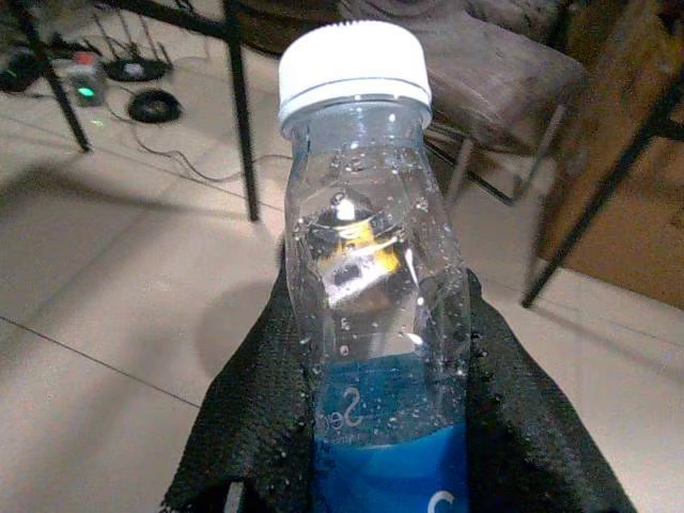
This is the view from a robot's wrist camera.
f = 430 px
Is the distance from the camera to the spot at column 451, row 390 smaller than the distance from the camera to the spot at column 27, row 366?
A: No
B: Yes
B: Yes
i need the depth for the spot at column 305, row 316
A: 7.0 centimeters
B: 2.1 centimeters
C: 12.8 centimeters
D: 3.8 centimeters
A: 7.0 centimeters
What's the distance from my viewpoint to the spot at column 560, row 335?
A: 101.3 centimeters
B: 191.1 centimeters
A: 101.3 centimeters
Where along the depth axis is the spot at column 353, row 406, counting from the camera?
A: 6.3 centimeters
B: 9.2 centimeters
A: 6.3 centimeters
From the camera, how far is the spot at column 398, row 161?
A: 12.8 centimeters
B: 4.0 centimeters
C: 7.1 centimeters
D: 2.2 centimeters
C: 7.1 centimeters
Measure how far the spot at column 398, row 161 and the spot at column 27, row 366 are from each other.
A: 105.9 centimeters
B: 279.2 centimeters
C: 172.0 centimeters
A: 105.9 centimeters
Next, the distance between the spot at column 560, row 335 and the spot at column 353, row 406.
A: 109.2 centimeters
B: 227.5 centimeters
C: 474.0 centimeters
A: 109.2 centimeters
